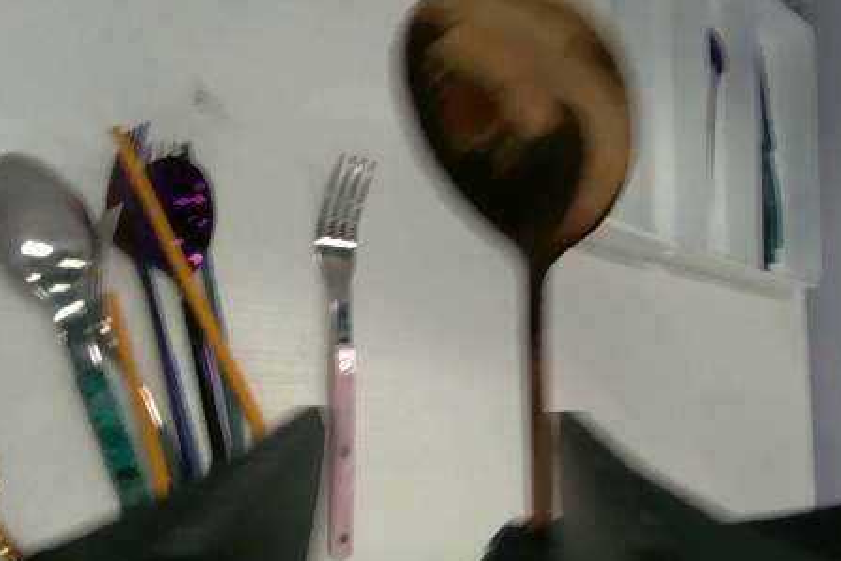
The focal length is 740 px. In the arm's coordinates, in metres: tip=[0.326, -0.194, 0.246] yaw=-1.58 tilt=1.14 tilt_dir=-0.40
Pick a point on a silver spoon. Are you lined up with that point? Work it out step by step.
Silver spoon: at (36, 226)
Going straight down, the gripper lands at: (126, 424)
Error right in the picture ~ -0.040 m
Error up in the picture ~ 0.081 m
Picture right, in the arm's axes = (cos(yaw), sin(yaw)) = (cos(-1.58), sin(-1.58)) = (-0.009, -1.000)
Picture up, in the arm's axes = (-sin(yaw), cos(yaw)) = (1.000, -0.009)
Move = error right * picture right + error up * picture up = -0.040 * (-0.009, -1.000) + 0.081 * (1.000, -0.009) = (0.081, 0.039) m
New position = tip + move = (0.326, -0.194) + (0.081, 0.039) = (0.407, -0.155) m
Distance to move = sqrt(0.081**2 + 0.039**2) = 0.090 m
Lined up (within 0.02 m)? 0.090 >= 0.02, so no
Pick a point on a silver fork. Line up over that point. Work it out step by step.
Silver fork: at (354, 170)
Going straight down, the gripper lands at: (126, 424)
Error right in the picture ~ 0.115 m
Error up in the picture ~ 0.141 m
Picture right, in the arm's axes = (cos(yaw), sin(yaw)) = (cos(-1.58), sin(-1.58)) = (-0.009, -1.000)
Picture up, in the arm's axes = (-sin(yaw), cos(yaw)) = (1.000, -0.009)
Move = error right * picture right + error up * picture up = 0.115 * (-0.009, -1.000) + 0.141 * (1.000, -0.009) = (0.140, -0.116) m
New position = tip + move = (0.326, -0.194) + (0.140, -0.116) = (0.466, -0.310) m
Distance to move = sqrt(0.140**2 + (-0.116)**2) = 0.182 m
Lined up already (within 0.02 m)? 0.182 >= 0.02, so no
